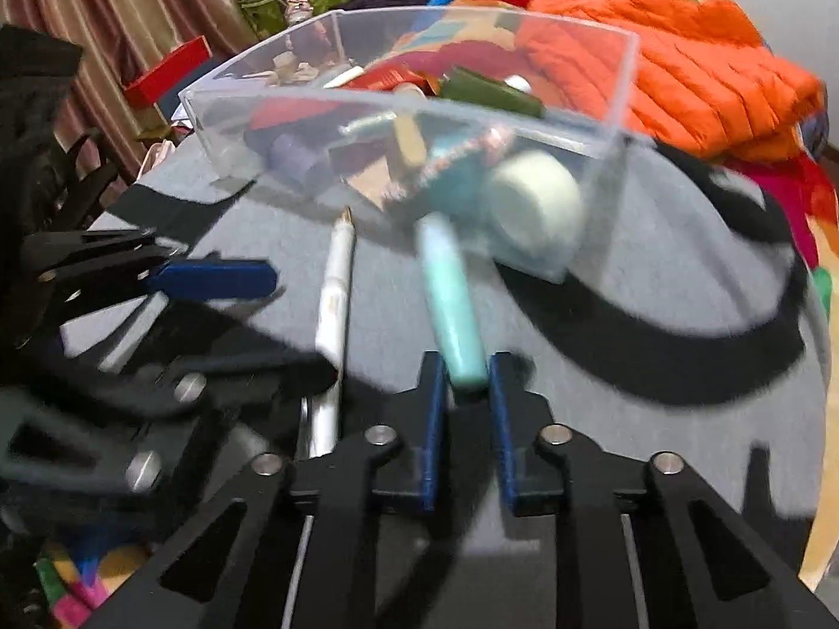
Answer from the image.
**Depth-wise, which is further back, the mint-green tube or the orange jacket?**
The orange jacket

**Please tell me the depth of the white pen as seen from the camera. Say it as you would aloud.**
Fifteen centimetres

